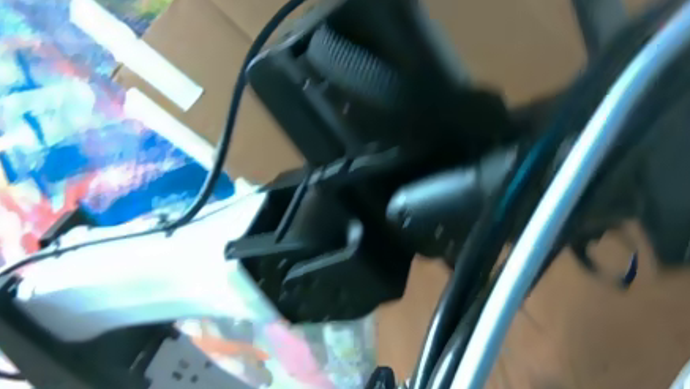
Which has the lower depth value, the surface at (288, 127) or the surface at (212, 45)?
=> The surface at (288, 127).
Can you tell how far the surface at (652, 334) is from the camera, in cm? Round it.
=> Approximately 48 cm.
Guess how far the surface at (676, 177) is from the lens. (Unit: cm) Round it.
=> Approximately 13 cm.
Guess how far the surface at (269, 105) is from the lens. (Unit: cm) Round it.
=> Approximately 20 cm.
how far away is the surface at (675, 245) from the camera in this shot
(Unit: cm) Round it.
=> Approximately 13 cm.
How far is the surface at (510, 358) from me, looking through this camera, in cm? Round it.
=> Approximately 61 cm.
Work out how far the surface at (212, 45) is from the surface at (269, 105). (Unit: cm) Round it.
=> Approximately 68 cm.
